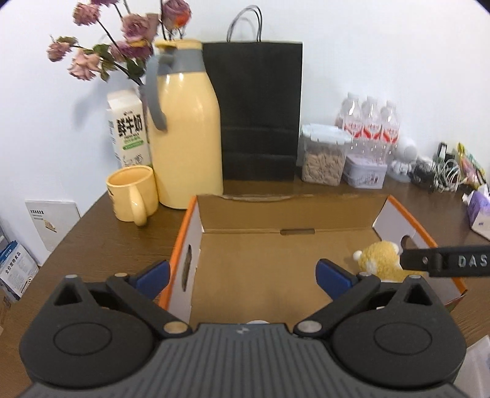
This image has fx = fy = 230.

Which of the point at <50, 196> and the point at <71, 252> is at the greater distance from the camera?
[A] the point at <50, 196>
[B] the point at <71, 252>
[A] the point at <50, 196>
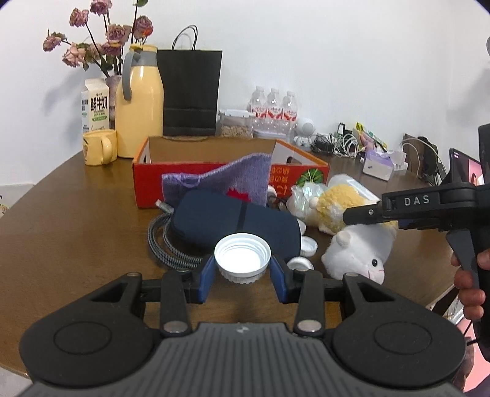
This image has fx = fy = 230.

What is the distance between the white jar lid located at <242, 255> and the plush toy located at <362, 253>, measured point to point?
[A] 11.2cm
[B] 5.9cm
[A] 11.2cm
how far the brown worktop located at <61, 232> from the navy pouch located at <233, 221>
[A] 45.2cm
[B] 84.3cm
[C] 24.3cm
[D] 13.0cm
[C] 24.3cm
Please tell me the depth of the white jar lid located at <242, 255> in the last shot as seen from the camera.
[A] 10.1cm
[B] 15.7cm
[B] 15.7cm
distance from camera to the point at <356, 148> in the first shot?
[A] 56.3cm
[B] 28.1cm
[A] 56.3cm
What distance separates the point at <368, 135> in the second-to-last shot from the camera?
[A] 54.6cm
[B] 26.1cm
[A] 54.6cm
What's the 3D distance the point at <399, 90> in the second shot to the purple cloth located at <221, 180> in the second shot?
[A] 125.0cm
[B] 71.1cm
[A] 125.0cm
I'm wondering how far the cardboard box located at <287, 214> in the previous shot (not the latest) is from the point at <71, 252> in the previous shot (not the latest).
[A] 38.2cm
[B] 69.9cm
[A] 38.2cm
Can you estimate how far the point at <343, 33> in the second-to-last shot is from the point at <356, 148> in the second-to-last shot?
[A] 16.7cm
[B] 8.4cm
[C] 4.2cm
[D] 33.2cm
[D] 33.2cm
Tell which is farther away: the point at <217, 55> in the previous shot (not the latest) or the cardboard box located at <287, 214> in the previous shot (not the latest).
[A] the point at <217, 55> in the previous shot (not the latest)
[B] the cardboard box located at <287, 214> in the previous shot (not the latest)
[A] the point at <217, 55> in the previous shot (not the latest)
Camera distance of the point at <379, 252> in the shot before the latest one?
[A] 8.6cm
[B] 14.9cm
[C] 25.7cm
[C] 25.7cm
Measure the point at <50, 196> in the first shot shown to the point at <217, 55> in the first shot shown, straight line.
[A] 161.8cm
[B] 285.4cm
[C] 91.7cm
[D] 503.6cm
[C] 91.7cm
